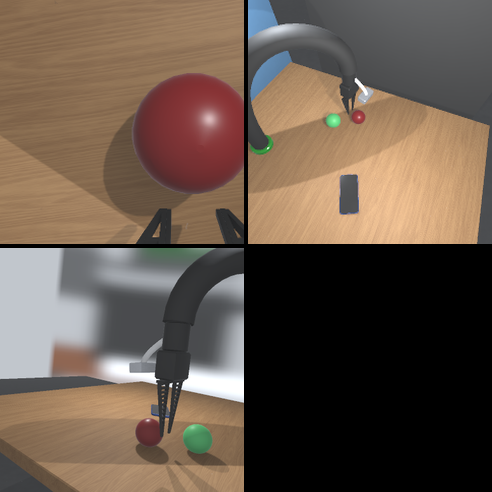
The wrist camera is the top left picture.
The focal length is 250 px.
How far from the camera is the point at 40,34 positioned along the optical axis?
0.175m

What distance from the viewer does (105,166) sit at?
0.182m

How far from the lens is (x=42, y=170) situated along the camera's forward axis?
19.0cm

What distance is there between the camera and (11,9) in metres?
0.176

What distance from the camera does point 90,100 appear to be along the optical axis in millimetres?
176

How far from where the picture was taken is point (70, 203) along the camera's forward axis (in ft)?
0.627

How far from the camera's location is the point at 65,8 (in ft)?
0.557

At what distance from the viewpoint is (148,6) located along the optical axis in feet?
0.527
